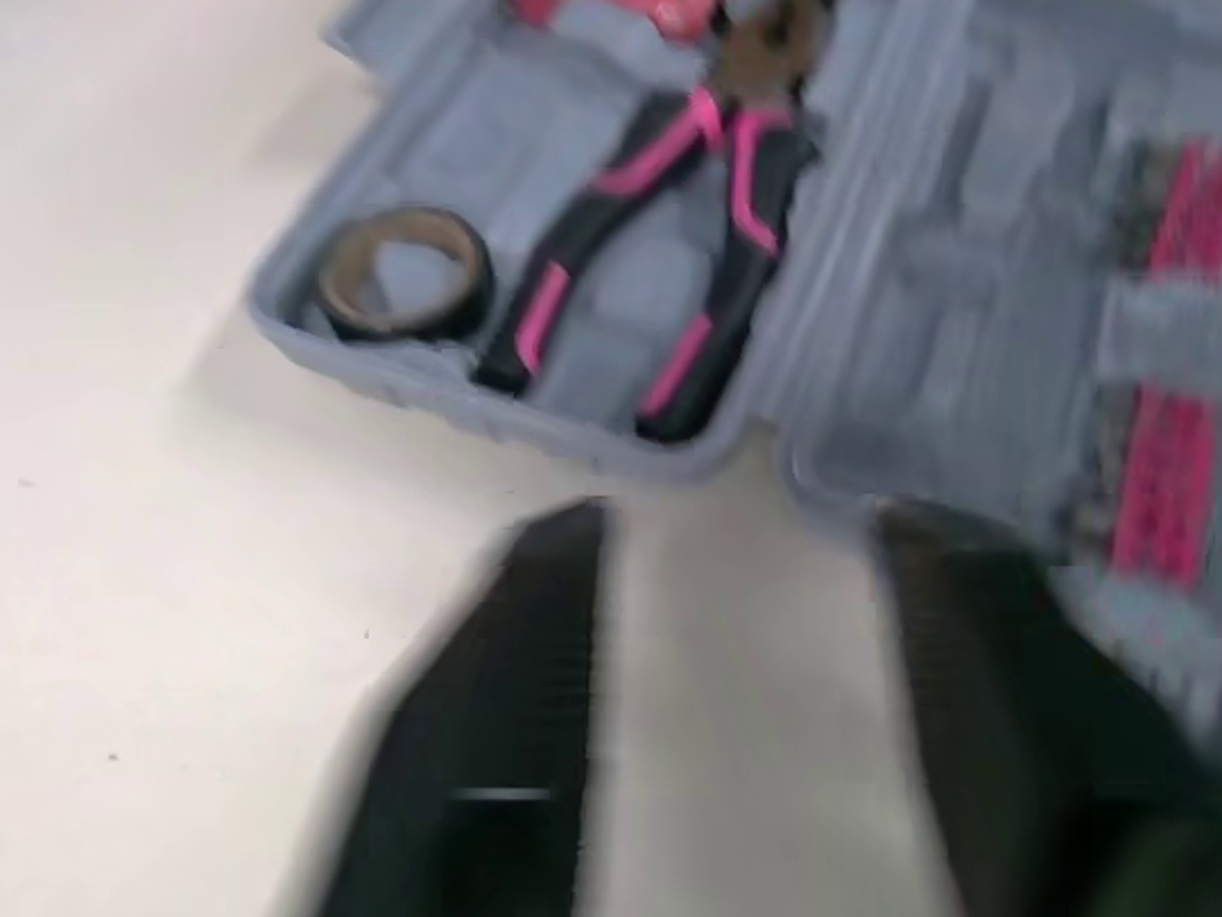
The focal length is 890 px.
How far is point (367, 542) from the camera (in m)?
0.19
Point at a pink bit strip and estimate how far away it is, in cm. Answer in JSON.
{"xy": [539, 315], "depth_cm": 20.9}
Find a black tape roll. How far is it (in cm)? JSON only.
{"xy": [440, 229], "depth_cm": 22.5}
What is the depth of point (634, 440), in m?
0.20
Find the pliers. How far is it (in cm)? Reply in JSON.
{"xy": [741, 116], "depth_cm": 23.5}
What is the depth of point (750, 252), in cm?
21.3
